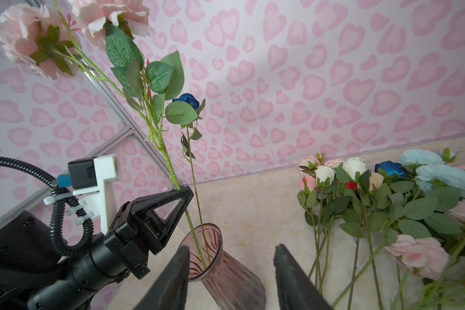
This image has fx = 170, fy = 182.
[request] If this photo were printed on thin paper and held up to a light, would the vase look to the left or right of the pale pink bloom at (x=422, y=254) when seen from the back?
[reply] right
[request] Laying a cloth over one half of the frame, left or right, which half leaves the pale pink bloom uncovered?
[reply] left
